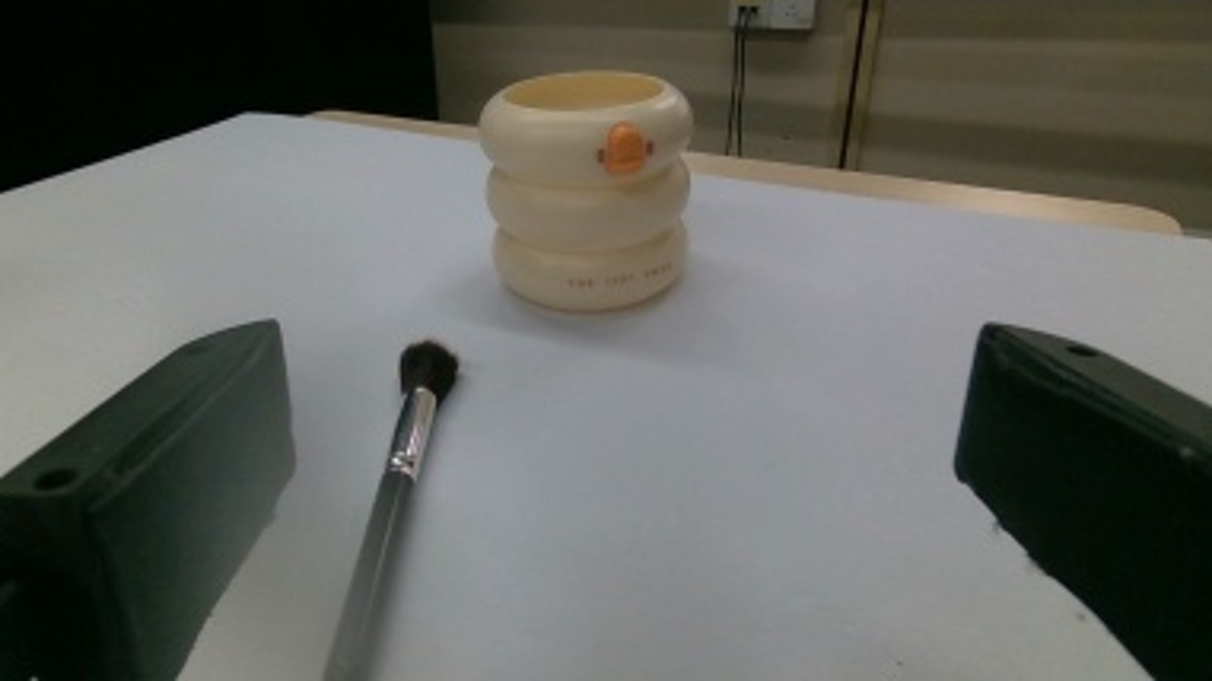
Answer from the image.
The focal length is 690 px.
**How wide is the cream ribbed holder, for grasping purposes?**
0.097 m

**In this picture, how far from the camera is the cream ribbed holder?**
0.298 m

